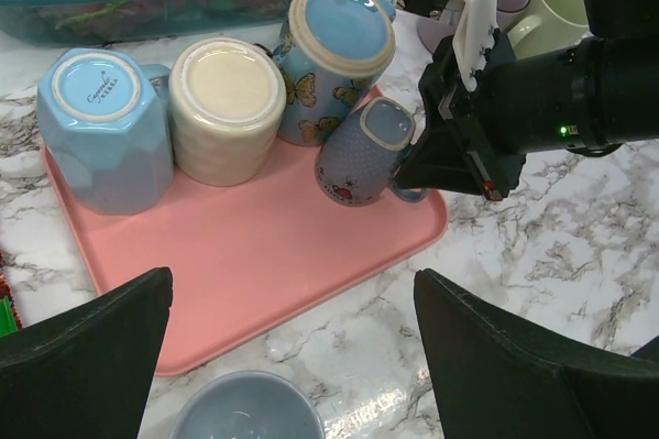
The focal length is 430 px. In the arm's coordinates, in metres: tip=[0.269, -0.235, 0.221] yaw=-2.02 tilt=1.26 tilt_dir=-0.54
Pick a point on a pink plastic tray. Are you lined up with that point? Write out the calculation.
Pink plastic tray: at (261, 250)
Going straight down, the gripper lands at: (228, 341)
Offset right in the image: about 0.023 m
Offset up in the image: about 0.075 m
Image right, in the arm's axes = (cos(yaw), sin(yaw)) = (cos(-2.02), sin(-2.02)) = (-0.434, -0.901)
Image up, in the arm's axes = (-sin(yaw), cos(yaw)) = (0.901, -0.434)
Move = offset right * image right + offset up * image up = 0.023 * (-0.434, -0.901) + 0.075 * (0.901, -0.434) = (0.058, -0.053) m
Goal = tip + move = (0.269, -0.235) + (0.058, -0.053) = (0.327, -0.288) m
Length of the move = sqrt(0.058^2 + (-0.053)^2) = 0.079 m
Lined up (within 0.02 m)? 0.079 >= 0.02, so no
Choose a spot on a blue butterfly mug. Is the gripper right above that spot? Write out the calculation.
Blue butterfly mug: at (335, 50)
Going straight down, the gripper lands at: (228, 341)
Offset right in the image: about 0.048 m
Offset up in the image: about 0.186 m
Image right, in the arm's axes = (cos(yaw), sin(yaw)) = (cos(-2.02), sin(-2.02)) = (-0.434, -0.901)
Image up, in the arm's axes = (-sin(yaw), cos(yaw)) = (0.901, -0.434)
Move = offset right * image right + offset up * image up = 0.048 * (-0.434, -0.901) + 0.186 * (0.901, -0.434) = (0.147, -0.124) m
Goal = tip + move = (0.269, -0.235) + (0.147, -0.124) = (0.416, -0.359) m
Length of the move = sqrt(0.147^2 + (-0.124)^2) = 0.192 m
Lined up (within 0.02 m)? 0.192 >= 0.02, so no
